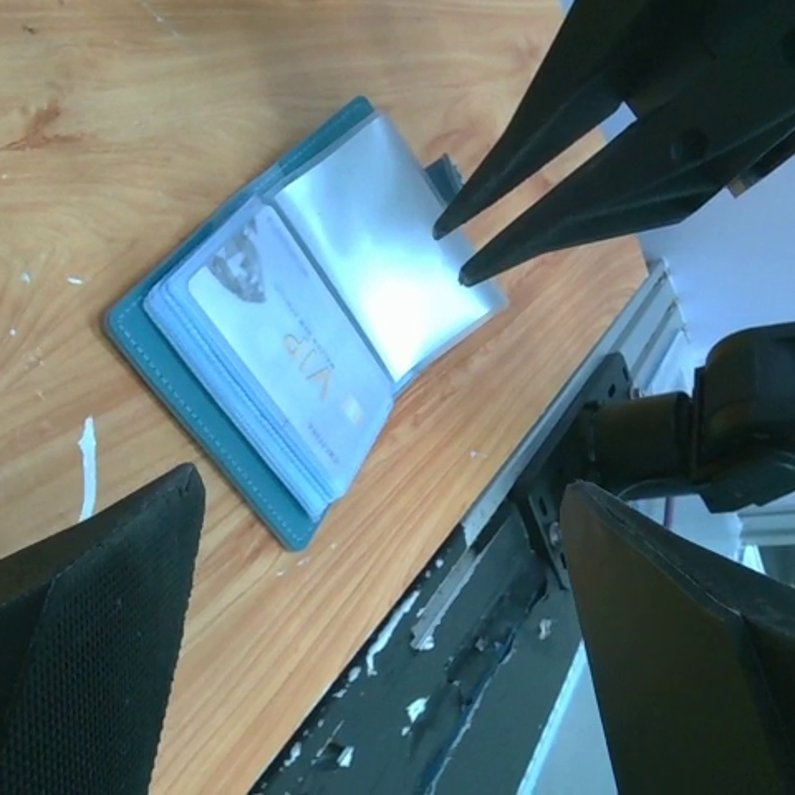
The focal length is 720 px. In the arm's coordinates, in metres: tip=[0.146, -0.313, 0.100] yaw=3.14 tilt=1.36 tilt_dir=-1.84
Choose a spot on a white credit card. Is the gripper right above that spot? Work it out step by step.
White credit card: pixel (259, 293)
Where the gripper would land: (135, 536)
Gap right in the image ≈ 0.021 m
Gap up in the image ≈ 0.082 m
Image right, in the arm's axes = (cos(yaw), sin(yaw)) = (cos(3.14), sin(3.14)) = (-1.000, 0.002)
Image up, in the arm's axes = (-sin(yaw), cos(yaw)) = (-0.002, -1.000)
Move = gap right × image right + gap up × image up = 0.021 × (-1.000, 0.002) + 0.082 × (-0.002, -1.000) = (-0.021, -0.082) m
New position = tip + move = (0.146, -0.313) + (-0.021, -0.082) = (0.125, -0.395) m
Distance to move = √((-0.021)² + (-0.082)²) = 0.085 m
Lined up (within 0.02 m)? 0.085 ≥ 0.02, so no
